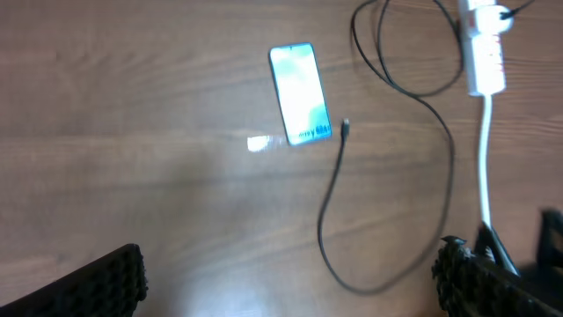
<question>Say the depth of the spot at pixel (448, 79).</question>
<answer>Estimated at 539 mm.</answer>
<question>What's the depth of the spot at pixel (420, 219) in this frame?</question>
<answer>Estimated at 520 mm.</answer>
<question>Find the difference in distance from the camera, the spot at pixel (486, 132) versus the spot at pixel (444, 279).</question>
<answer>Around 464 mm, I think.</answer>
<question>Can you tell how far the spot at pixel (361, 191) is from the camera?</question>
<answer>I'd estimate 496 mm.</answer>
<question>Need depth of the spot at pixel (64, 285) from the camera.</question>
<answer>I'd estimate 63 mm.</answer>
<question>What distance separates the spot at pixel (361, 191) from the spot at pixel (260, 33)?</question>
<answer>Roughly 315 mm in a straight line.</answer>
<question>What distance separates the spot at pixel (260, 33) from the camera?</question>
<answer>Close to 463 mm.</answer>
<question>If I drew a straight line from the spot at pixel (444, 279) to the spot at pixel (448, 79), how long would it be?</question>
<answer>That's roughly 554 mm.</answer>
